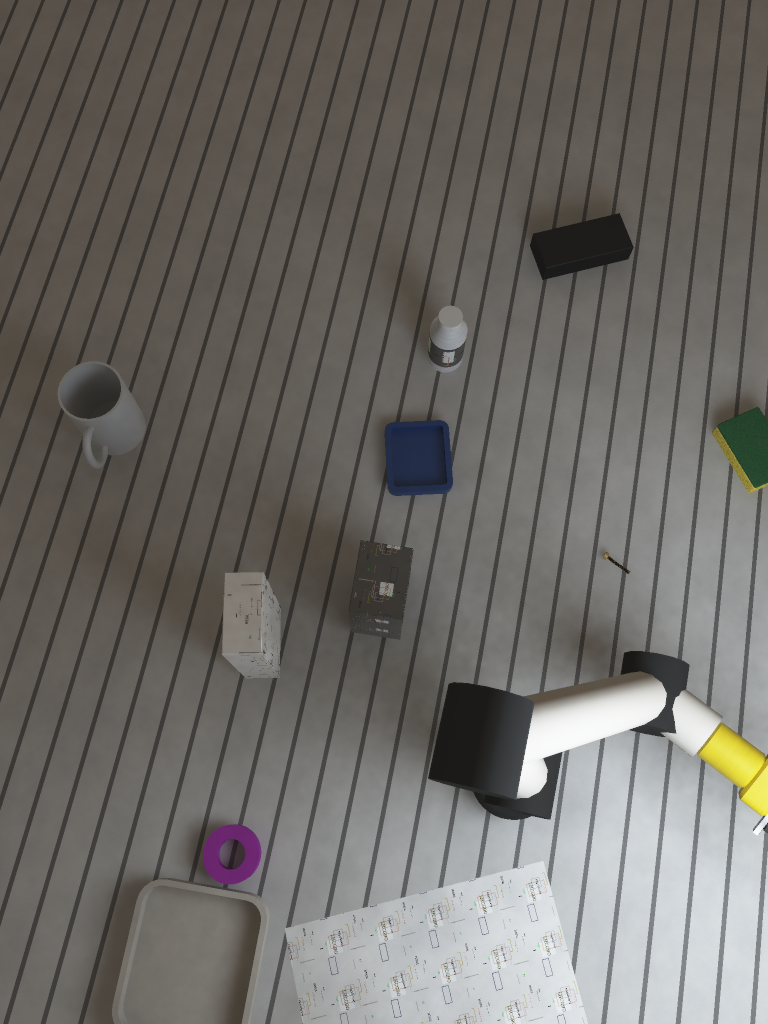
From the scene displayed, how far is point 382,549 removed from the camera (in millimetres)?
1029

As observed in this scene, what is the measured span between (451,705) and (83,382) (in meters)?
0.669

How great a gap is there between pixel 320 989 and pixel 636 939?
35.0 centimetres

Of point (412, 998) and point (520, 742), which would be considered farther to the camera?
point (412, 998)

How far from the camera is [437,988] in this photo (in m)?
1.006

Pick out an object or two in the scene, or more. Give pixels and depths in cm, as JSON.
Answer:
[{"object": "box", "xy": [251, 625], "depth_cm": 94.5}, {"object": "tray", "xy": [418, 458], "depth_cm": 119.0}]

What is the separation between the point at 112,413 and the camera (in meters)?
1.095

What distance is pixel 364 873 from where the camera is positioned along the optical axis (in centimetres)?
104.2

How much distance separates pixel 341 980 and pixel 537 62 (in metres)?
1.269

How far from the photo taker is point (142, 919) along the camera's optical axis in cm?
102.3

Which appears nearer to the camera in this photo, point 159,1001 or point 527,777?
point 527,777

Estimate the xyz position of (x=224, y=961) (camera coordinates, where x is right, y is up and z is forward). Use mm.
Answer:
(-174, -489, 1011)

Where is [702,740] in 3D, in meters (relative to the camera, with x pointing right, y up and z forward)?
(0.325, -0.233, 0.949)

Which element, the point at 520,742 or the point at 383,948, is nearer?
the point at 520,742

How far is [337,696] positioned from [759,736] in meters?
0.497

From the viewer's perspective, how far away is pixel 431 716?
1095 mm

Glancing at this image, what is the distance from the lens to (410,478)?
3.878 ft

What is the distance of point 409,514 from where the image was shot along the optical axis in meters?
1.171
